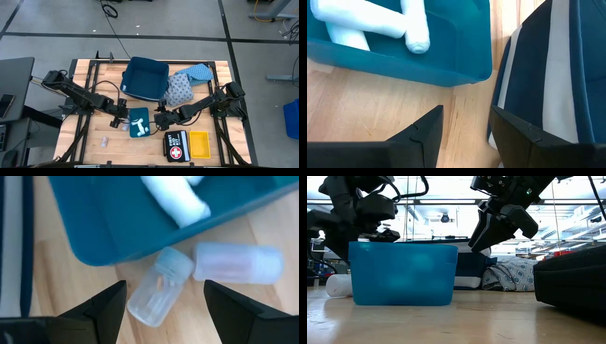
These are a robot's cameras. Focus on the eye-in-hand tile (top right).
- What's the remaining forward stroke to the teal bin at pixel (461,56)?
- 5.1in
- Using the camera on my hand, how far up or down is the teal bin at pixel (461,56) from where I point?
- 0.6in up
